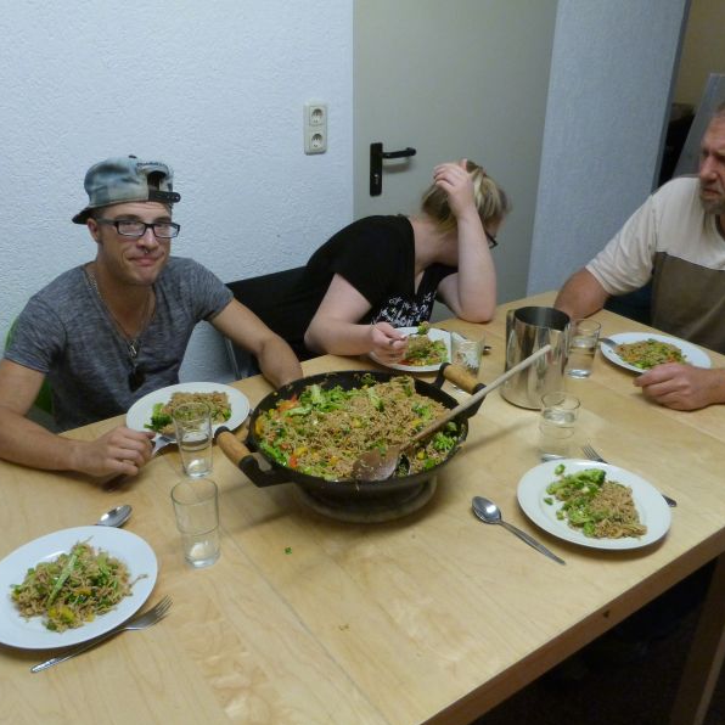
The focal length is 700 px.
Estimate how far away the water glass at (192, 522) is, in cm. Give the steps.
Edges: (193, 478), (198, 567)
Real span ≈ 13.3 cm
Span in pixels = √((198 - 193)² + (567 - 478)²) = 89 px
Distance from the camera = focal length × real span / span in pixels = 700 × 13.3 / 89 = 104.6 cm
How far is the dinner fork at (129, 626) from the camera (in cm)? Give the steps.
Edges: (33, 672), (171, 600)
Real span ≈ 20.8 cm
Span in pixels = √((171 - 33)² + (672 - 600)²) = 156 px
Distance from the camera = focal length × real span / span in pixels = 700 × 20.8 / 156 = 93.3 cm
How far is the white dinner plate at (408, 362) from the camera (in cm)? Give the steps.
Edges: (368, 355), (452, 355)
Real span ≈ 20.2 cm
Span in pixels = 452 - 368 = 84 px
Distance from the camera = focal length × real span / span in pixels = 700 × 20.2 / 84 = 168.3 cm
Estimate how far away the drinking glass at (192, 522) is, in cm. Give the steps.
Edges: (193, 478), (197, 567)
Real span ≈ 13.3 cm
Span in pixels = √((197 - 193)² + (567 - 478)²) = 89 px
Distance from the camera = focal length × real span / span in pixels = 700 × 13.3 / 89 = 104.6 cm
